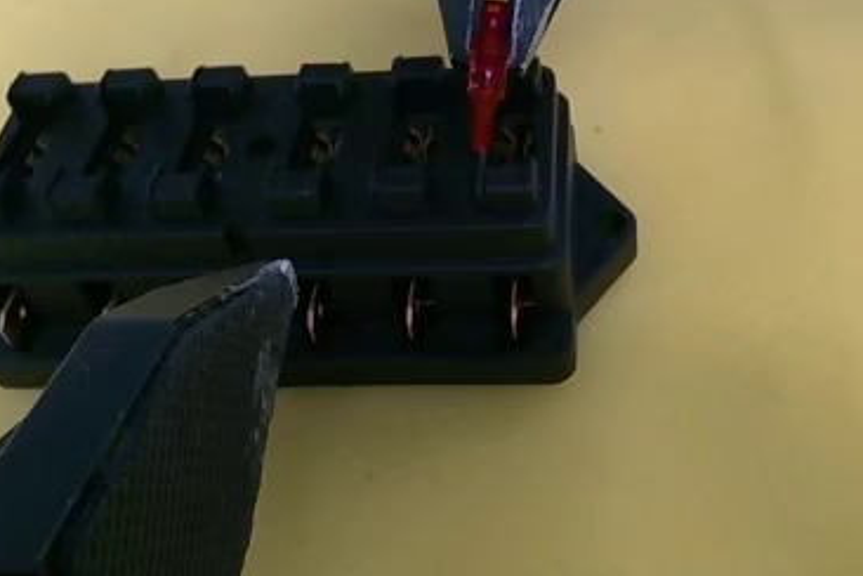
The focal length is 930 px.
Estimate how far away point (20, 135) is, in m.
0.147
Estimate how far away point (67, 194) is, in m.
0.133
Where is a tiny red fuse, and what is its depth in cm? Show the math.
Position in the image: (489, 43)
Endpoints: (478, 151), (496, 1)
Size in the image = √((496 - 478)² + (151 - 1)²) = 151 px
Actual size ≈ 2.2 cm
Distance from the camera = focal length · actual size / size in the image = 930 · 2.2 / 151 = 13.5 cm
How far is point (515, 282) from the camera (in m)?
0.132
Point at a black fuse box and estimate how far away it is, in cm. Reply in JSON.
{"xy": [133, 182], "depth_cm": 13.9}
